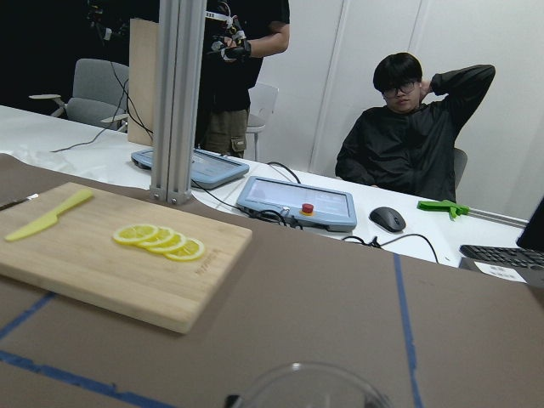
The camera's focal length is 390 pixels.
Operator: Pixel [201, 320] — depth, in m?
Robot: Roughly 0.431m.
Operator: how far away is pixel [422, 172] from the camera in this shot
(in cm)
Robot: Roughly 160.0cm.
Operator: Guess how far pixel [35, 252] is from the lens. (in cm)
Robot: Roughly 46.9cm.
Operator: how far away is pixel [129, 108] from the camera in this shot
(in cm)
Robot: Roughly 132.5cm.
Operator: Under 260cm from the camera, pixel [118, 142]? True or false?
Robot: True.
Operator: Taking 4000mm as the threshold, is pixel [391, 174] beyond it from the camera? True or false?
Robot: False.
